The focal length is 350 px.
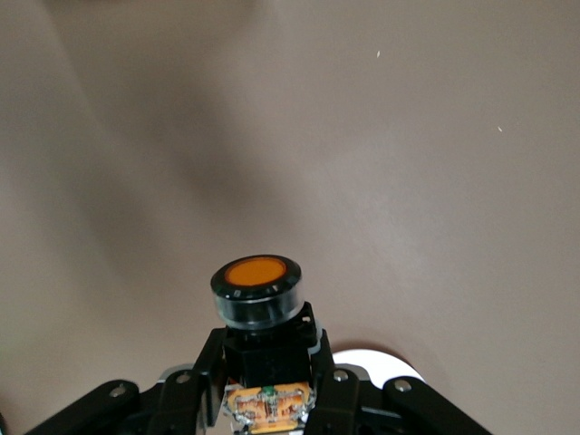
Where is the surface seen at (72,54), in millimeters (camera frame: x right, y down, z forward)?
(-271, -203, 429)

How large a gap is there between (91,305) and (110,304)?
27mm

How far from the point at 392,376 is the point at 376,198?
0.735 ft

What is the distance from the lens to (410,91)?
0.409 m

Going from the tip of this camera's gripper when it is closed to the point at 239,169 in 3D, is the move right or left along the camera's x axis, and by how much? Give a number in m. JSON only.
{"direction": "left", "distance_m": 0.053}

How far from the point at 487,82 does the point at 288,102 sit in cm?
23.2

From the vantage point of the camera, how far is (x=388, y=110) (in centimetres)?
41.3

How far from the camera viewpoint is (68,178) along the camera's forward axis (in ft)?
1.457

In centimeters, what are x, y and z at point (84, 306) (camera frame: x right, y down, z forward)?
(-27.4, 11.6, 45.9)

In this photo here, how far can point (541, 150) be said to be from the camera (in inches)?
15.99

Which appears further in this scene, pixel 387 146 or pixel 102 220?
pixel 102 220

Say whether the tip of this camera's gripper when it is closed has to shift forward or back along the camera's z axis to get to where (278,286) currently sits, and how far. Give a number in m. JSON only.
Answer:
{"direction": "back", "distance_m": 0.033}

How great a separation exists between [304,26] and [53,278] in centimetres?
45.1

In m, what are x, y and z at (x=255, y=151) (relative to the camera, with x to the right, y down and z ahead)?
(-0.045, -0.082, 0.427)

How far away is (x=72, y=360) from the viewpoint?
46.8cm

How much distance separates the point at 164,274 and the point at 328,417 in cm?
39.8

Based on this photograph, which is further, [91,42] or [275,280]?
[91,42]

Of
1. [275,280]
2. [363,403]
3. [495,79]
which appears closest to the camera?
[363,403]

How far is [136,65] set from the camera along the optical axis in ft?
1.397

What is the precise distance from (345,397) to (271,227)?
1.102ft

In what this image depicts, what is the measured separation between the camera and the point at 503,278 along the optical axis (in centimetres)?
42.3

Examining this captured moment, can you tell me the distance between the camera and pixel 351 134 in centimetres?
41.8

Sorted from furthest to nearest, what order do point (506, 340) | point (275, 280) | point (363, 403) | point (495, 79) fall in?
1. point (506, 340)
2. point (495, 79)
3. point (275, 280)
4. point (363, 403)

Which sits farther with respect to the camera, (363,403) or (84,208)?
(84,208)

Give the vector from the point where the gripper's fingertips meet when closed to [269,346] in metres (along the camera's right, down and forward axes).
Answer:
(0.002, -0.012, -0.032)

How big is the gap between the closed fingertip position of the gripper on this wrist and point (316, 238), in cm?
27.4

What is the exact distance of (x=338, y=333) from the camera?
44.2cm
